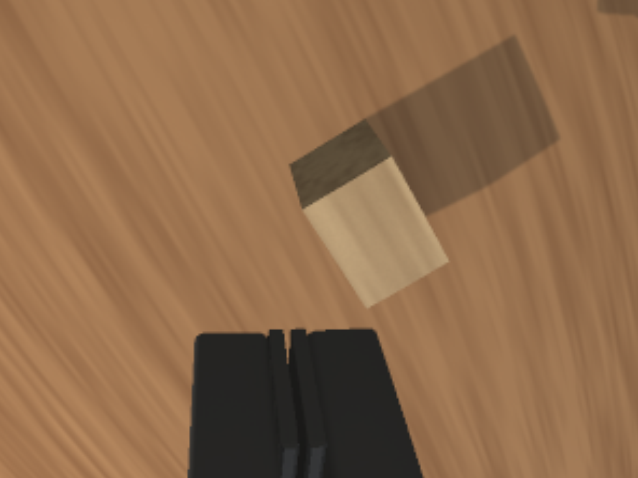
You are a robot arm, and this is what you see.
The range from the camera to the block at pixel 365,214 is 0.137 meters.
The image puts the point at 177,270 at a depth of 0.166 meters.
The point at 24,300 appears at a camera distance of 0.164 meters.
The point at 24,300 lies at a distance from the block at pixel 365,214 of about 0.094 meters.
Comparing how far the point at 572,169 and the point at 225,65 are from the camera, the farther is the point at 572,169.
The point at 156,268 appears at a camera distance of 0.165 meters.
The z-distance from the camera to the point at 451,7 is 0.145 meters.
